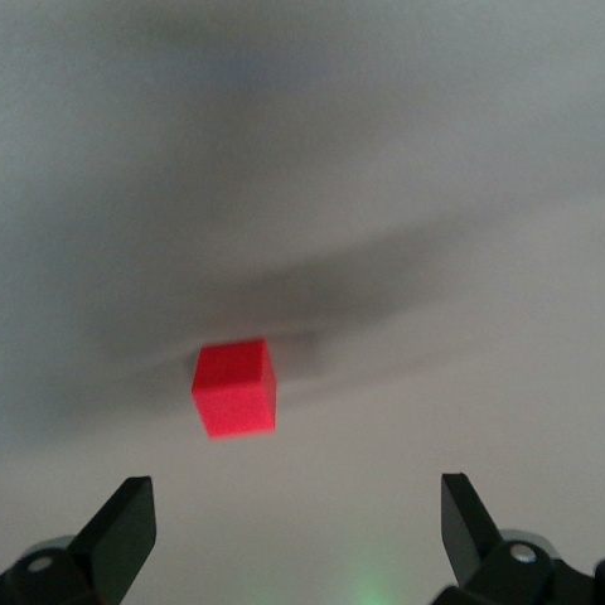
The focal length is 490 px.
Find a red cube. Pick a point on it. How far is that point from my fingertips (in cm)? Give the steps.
Where the fingertips would meet: at (298, 482), depth: about 16.4 cm
Red cube: at (233, 390), depth: about 24.0 cm
Forward = object depth - fingertip depth = 24.0 - 16.4 = 7.6 cm
Right of the fingertips: about -3.7 cm
Down from the fingertips: about -1.8 cm
Straight-line distance = sqrt(forward^2 + right^2 + down^2) = sqrt(7.6^2 + (-3.7)^2 + (-1.8)^2) = 8.6 cm
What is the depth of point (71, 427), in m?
0.30
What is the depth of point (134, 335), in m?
0.26
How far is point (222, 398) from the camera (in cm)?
24.2
